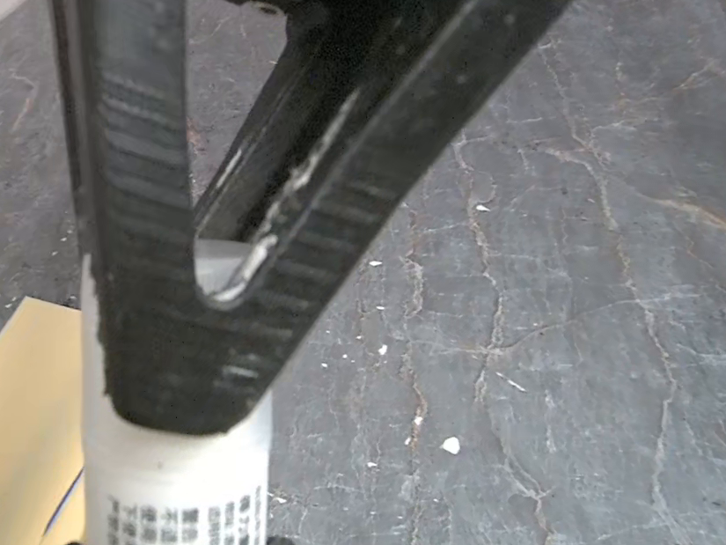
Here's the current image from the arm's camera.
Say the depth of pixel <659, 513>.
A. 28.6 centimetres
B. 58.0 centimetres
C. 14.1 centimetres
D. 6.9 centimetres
A
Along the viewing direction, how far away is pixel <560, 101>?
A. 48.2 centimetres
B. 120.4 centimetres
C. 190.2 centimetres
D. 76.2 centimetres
A
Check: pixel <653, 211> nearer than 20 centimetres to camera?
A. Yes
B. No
B
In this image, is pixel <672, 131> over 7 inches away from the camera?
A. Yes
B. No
A
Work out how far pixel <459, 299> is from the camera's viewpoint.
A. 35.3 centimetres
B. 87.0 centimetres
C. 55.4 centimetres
A
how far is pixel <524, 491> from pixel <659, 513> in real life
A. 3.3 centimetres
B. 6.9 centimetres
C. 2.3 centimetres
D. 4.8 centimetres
D
